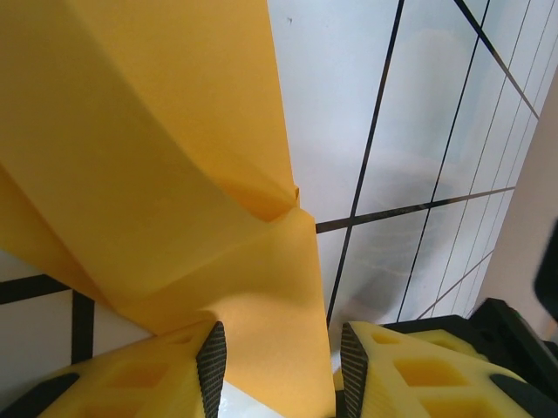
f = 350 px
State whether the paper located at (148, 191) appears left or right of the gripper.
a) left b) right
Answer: a) left
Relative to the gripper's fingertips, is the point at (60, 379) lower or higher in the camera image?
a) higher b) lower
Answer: b) lower
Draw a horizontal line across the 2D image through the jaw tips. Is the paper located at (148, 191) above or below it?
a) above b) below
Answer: a) above
